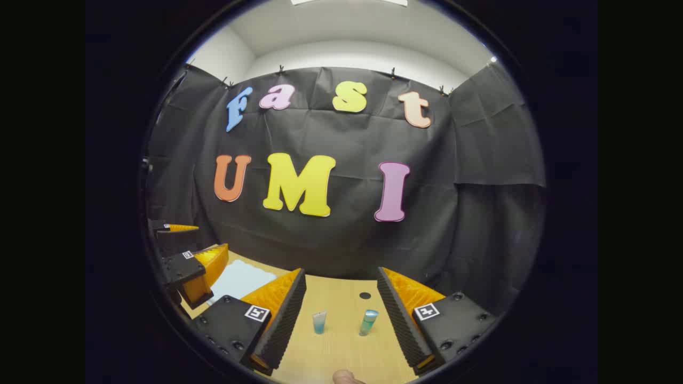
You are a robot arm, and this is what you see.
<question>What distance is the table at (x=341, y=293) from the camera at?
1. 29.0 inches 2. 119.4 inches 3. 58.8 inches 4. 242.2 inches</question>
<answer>1</answer>
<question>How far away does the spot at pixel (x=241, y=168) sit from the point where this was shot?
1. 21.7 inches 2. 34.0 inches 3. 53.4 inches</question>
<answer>2</answer>
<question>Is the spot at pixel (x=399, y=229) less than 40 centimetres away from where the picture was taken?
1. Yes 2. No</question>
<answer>2</answer>
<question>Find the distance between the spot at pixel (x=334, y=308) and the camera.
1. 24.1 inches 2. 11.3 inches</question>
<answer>1</answer>
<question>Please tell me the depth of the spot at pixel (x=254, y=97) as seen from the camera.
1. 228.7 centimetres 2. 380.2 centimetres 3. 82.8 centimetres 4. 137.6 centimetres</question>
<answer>3</answer>
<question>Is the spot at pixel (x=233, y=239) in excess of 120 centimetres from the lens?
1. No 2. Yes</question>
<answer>1</answer>
